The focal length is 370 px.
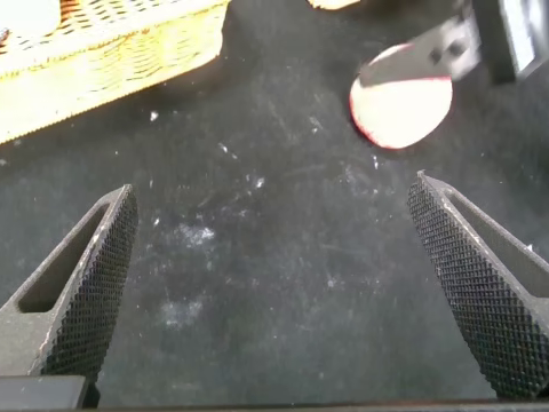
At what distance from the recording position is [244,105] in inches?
11.28

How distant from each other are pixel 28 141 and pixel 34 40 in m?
0.074

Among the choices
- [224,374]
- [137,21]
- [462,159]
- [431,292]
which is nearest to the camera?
[137,21]

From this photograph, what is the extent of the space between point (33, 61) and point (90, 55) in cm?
3.1

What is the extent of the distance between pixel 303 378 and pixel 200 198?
0.447 ft

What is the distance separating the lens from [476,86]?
369 millimetres

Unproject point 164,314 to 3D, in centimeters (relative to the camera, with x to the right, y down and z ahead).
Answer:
(-6.9, 6.7, 22.5)

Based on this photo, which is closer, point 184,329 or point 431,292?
point 184,329

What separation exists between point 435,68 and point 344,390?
0.207 metres

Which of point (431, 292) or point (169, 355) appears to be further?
point (431, 292)

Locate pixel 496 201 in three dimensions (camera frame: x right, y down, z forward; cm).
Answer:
(19.1, -0.3, 33.4)

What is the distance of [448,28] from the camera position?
0.205 meters

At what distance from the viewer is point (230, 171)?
267 millimetres

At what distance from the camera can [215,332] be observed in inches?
9.11

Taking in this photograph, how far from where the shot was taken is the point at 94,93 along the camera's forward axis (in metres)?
0.236

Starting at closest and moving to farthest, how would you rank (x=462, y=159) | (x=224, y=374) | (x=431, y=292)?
(x=224, y=374) < (x=431, y=292) < (x=462, y=159)

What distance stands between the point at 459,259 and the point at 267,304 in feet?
0.545

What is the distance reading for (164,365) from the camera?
21.7 cm

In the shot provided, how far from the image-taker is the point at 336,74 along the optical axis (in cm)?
32.3

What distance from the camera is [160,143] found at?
257mm

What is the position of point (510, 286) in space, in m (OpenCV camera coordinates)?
(0.049, 0.017, 0.081)

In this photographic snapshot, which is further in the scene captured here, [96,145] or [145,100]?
[145,100]

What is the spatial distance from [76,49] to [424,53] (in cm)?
19.5
